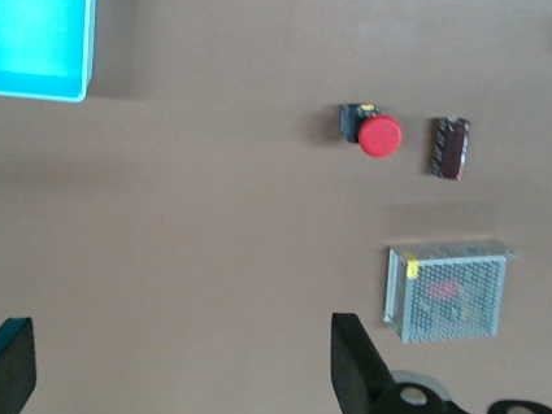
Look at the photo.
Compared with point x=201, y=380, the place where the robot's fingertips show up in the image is higher.
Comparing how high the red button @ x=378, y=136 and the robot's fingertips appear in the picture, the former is higher.
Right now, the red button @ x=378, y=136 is 32.5 centimeters from the gripper tips.
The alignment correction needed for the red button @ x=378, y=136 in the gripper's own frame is 15.2 centimeters to the right and 3.7 centimeters up.
